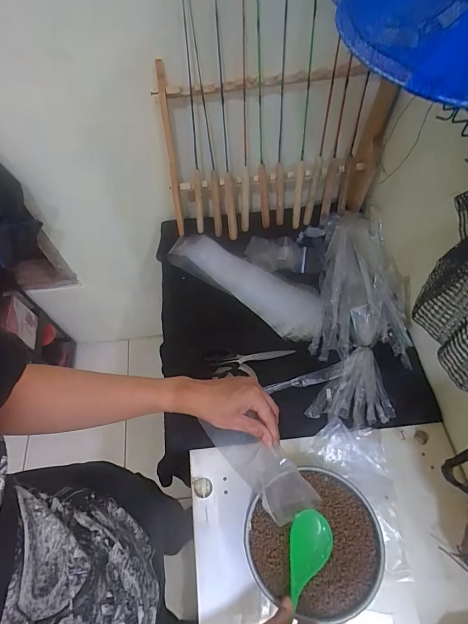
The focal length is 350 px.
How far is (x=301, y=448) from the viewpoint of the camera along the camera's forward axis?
0.659 m

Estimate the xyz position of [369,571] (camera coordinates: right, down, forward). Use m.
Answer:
(0.195, 0.373, 0.494)

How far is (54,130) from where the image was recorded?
2.250 ft

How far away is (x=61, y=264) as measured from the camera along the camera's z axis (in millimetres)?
1069

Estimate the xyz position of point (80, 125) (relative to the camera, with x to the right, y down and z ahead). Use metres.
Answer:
(-0.300, -0.363, 0.675)

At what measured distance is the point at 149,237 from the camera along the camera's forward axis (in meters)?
1.008

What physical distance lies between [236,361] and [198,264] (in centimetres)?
26.9

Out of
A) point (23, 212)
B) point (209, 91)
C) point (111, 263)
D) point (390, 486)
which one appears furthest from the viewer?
point (111, 263)

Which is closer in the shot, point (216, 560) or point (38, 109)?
point (216, 560)

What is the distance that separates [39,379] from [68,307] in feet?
3.070

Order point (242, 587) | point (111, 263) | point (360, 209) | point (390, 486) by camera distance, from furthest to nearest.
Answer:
1. point (111, 263)
2. point (360, 209)
3. point (390, 486)
4. point (242, 587)

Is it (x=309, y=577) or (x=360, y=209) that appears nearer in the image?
(x=309, y=577)

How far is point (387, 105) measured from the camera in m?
0.759

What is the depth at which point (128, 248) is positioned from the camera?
1043 mm

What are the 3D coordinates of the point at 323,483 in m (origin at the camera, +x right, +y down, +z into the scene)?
(0.143, 0.275, 0.553)

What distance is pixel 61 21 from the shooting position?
0.410m

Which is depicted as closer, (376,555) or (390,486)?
(376,555)

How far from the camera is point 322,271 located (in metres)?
0.821

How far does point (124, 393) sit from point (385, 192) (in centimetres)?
75.2

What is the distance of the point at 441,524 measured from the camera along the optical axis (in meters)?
0.601

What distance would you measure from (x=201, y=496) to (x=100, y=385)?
337mm

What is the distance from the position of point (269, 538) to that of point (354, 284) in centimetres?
53.4

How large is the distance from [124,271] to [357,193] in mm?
728
